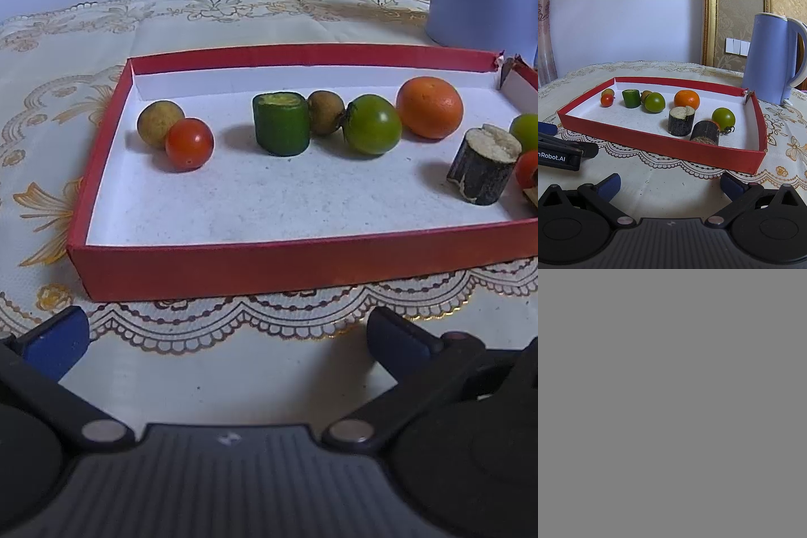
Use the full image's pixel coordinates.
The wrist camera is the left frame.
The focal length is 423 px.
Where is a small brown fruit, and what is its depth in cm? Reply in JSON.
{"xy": [325, 112], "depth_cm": 23.2}
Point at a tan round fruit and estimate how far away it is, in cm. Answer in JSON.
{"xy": [160, 122], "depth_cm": 22.9}
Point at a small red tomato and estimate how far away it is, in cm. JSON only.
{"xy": [529, 166], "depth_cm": 19.4}
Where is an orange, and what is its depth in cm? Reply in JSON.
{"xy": [430, 107], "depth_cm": 23.1}
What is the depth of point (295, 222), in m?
0.195
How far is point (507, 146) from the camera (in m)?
0.189
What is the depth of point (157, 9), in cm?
50.6
